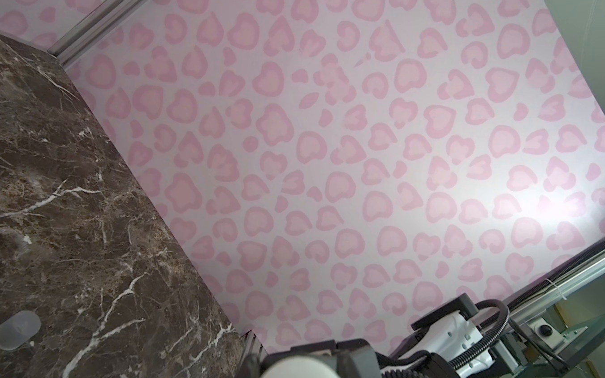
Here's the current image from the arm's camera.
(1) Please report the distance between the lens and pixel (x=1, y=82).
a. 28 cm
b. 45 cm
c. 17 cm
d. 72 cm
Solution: b. 45 cm
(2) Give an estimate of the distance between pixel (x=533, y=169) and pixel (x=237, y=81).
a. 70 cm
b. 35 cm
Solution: a. 70 cm
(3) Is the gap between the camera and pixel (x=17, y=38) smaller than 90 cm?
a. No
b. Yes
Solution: b. Yes
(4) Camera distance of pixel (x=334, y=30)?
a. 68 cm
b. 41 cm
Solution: a. 68 cm
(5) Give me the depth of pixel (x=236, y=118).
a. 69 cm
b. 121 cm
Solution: a. 69 cm
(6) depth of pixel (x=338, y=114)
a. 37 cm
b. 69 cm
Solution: b. 69 cm
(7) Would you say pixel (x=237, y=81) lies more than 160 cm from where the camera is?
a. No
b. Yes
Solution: a. No
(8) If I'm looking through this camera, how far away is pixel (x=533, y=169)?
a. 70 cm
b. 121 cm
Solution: a. 70 cm
